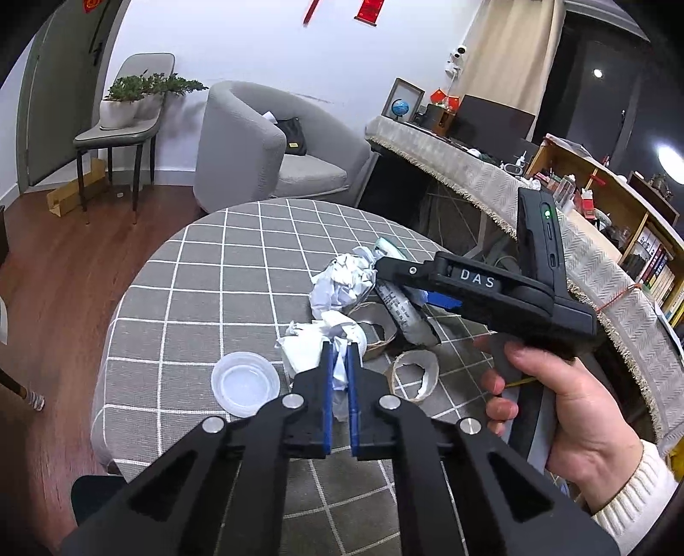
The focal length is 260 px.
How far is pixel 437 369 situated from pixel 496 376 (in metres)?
0.049

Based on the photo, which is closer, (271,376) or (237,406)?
(237,406)

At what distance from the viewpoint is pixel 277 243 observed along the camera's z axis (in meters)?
0.263

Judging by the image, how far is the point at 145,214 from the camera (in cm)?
100.1

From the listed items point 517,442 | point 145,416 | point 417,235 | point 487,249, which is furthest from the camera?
point 487,249

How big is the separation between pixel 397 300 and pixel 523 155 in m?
1.232

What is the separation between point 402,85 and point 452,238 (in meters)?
1.056

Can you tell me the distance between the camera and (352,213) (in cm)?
38.7

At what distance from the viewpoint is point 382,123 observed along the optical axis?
1.380 meters

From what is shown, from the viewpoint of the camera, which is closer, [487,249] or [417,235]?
[417,235]

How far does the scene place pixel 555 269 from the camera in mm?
123

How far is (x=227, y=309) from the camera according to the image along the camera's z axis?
17.9cm

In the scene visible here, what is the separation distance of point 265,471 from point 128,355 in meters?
0.134

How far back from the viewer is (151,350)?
0.425 feet

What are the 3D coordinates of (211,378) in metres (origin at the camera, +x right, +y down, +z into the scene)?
(-0.073, 0.055, 0.131)

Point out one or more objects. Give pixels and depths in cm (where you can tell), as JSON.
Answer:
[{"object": "cloth-covered desk", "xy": [491, 180], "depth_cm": 81.6}, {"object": "clear plastic lid", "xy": [246, 382]}, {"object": "grey checked table", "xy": [205, 273], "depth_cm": 19.6}, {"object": "grey armchair", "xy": [265, 149], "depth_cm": 69.8}, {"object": "dark wrapper", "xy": [404, 314], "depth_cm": 18.3}, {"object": "crumpled white paper ball", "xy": [314, 347], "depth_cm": 12.4}]

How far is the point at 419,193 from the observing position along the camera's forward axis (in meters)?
1.644

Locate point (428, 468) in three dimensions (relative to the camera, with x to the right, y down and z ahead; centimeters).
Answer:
(2.1, 4.4, 4.9)
